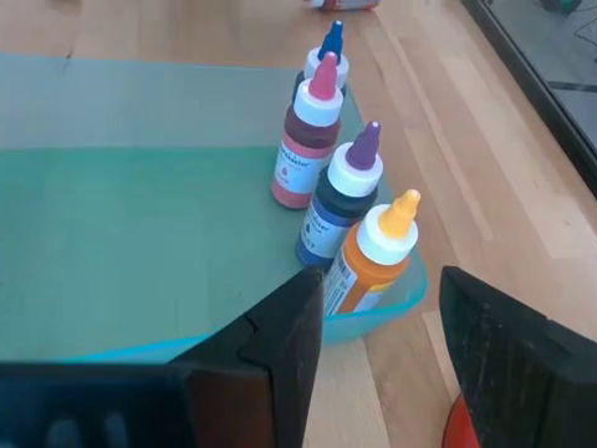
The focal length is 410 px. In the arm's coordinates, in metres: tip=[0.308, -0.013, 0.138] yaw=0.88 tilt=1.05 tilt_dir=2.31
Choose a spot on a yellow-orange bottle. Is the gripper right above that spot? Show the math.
Yellow-orange bottle: at (372, 260)
Going straight down, the gripper lands at: (294, 420)
Offset right in the picture ~ 0.022 m
Offset up in the picture ~ 0.055 m
Picture right, in the arm's axes = (cos(yaw), sin(yaw)) = (cos(0.88), sin(0.88)) = (0.637, 0.771)
Picture up, in the arm's axes = (-sin(yaw), cos(yaw)) = (-0.771, 0.637)
Move = offset right * picture right + offset up * picture up = 0.022 * (0.637, 0.771) + 0.055 * (-0.771, 0.637) = (-0.028, 0.052) m
Goal = tip + move = (0.308, -0.013) + (-0.028, 0.052) = (0.280, 0.039) m
Distance to move = sqrt((-0.028)**2 + 0.052**2) = 0.059 m
Lined up (within 0.02 m)? 0.059 >= 0.02, so no
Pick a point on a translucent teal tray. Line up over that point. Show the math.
Translucent teal tray: at (121, 232)
Going straight down, the gripper lands at: (294, 420)
Offset right in the picture ~ -0.121 m
Offset up in the picture ~ 0.101 m
Picture right, in the arm's axes = (cos(yaw), sin(yaw)) = (cos(0.88), sin(0.88)) = (0.637, 0.771)
Picture up, in the arm's axes = (-sin(yaw), cos(yaw)) = (-0.771, 0.637)
Move = offset right * picture right + offset up * picture up = -0.121 * (0.637, 0.771) + 0.101 * (-0.771, 0.637) = (-0.155, -0.029) m
Goal = tip + move = (0.308, -0.013) + (-0.155, -0.029) = (0.153, -0.042) m
Distance to move = sqrt((-0.155)**2 + (-0.029)**2) = 0.158 m
Lined up to begin with (within 0.02 m)? 0.158 >= 0.02, so no
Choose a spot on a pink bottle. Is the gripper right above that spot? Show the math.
Pink bottle: at (314, 111)
Going straight down, the gripper lands at: (294, 420)
Offset right in the picture ~ -0.016 m, ignoring height (the point only appears right of the landing spot because of the viewpoint)
Offset up in the picture ~ 0.143 m
Picture right, in the arm's axes = (cos(yaw), sin(yaw)) = (cos(0.88), sin(0.88)) = (0.637, 0.771)
Picture up, in the arm's axes = (-sin(yaw), cos(yaw)) = (-0.771, 0.637)
Move = offset right * picture right + offset up * picture up = -0.016 * (0.637, 0.771) + 0.143 * (-0.771, 0.637) = (-0.120, 0.079) m
Goal = tip + move = (0.308, -0.013) + (-0.120, 0.079) = (0.188, 0.066) m
Distance to move = sqrt((-0.120)**2 + 0.079**2) = 0.144 m
Lined up (within 0.02 m)? 0.144 >= 0.02, so no
